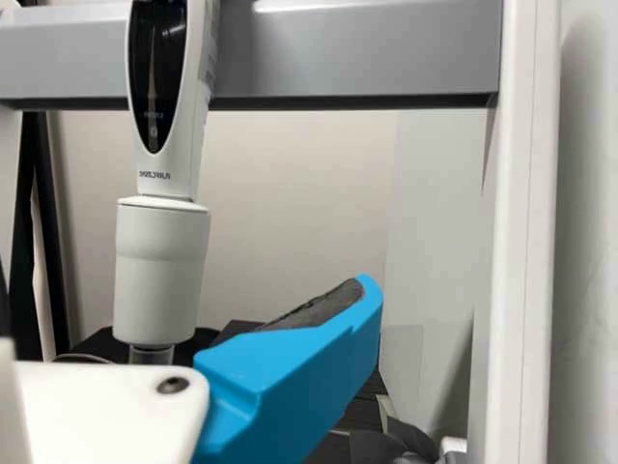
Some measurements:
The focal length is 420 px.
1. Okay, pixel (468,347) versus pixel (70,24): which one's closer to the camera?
Pixel (70,24) sits closer.
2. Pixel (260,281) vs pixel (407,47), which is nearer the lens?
Closer: pixel (407,47)
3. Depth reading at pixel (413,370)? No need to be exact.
The camera is 38cm from pixel (413,370).
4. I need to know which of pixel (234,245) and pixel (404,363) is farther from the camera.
That would be pixel (234,245).
